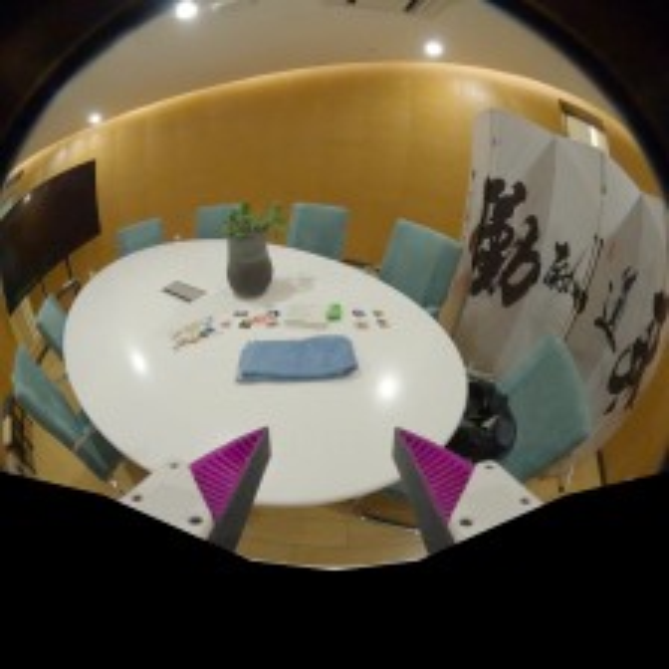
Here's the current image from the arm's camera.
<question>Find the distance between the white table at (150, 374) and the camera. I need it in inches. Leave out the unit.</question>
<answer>27.4</answer>
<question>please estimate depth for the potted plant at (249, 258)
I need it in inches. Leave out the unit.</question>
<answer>38.3</answer>
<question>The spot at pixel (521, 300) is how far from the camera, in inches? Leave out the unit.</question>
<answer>53.6</answer>
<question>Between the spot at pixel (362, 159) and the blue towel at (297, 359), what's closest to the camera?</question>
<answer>blue towel at (297, 359)</answer>
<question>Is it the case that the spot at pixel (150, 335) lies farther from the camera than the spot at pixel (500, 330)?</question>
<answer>No</answer>
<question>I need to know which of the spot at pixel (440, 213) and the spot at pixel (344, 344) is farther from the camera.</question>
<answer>spot at pixel (440, 213)</answer>
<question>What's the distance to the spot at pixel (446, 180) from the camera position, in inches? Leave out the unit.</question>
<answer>83.0</answer>
